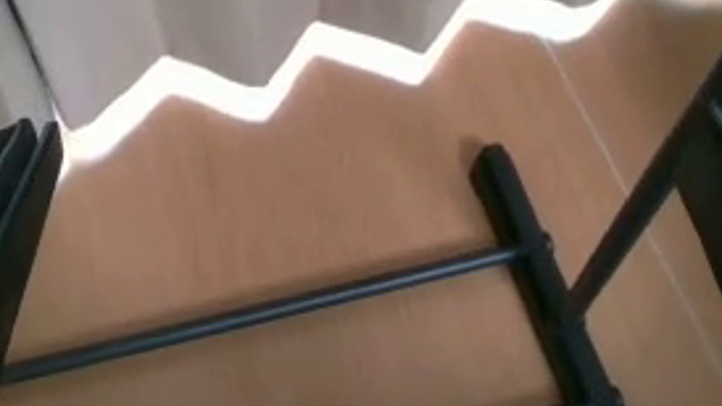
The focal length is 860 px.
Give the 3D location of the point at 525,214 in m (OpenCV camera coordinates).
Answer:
(0.163, 0.011, 0.876)

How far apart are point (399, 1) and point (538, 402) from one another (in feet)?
1.427

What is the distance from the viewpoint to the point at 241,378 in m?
0.806

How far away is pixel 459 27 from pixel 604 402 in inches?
18.75

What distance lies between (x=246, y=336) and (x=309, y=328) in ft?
0.201

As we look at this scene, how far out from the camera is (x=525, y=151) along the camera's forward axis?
957 mm

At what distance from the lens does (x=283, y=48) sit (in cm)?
95.0

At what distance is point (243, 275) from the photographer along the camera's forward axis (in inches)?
33.92

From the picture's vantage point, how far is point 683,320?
33.96 inches

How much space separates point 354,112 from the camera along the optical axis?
0.974 m

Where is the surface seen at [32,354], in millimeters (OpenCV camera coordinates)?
(-314, 144, 807)

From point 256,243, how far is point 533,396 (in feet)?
1.005

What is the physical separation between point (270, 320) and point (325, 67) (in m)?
0.326

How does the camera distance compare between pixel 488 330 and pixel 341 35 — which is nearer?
pixel 488 330

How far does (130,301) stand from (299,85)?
317 millimetres

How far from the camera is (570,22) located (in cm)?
104.2

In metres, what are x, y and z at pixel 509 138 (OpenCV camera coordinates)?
(0.162, -0.073, 0.964)

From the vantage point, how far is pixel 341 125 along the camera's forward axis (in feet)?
3.163

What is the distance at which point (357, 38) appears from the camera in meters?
0.990
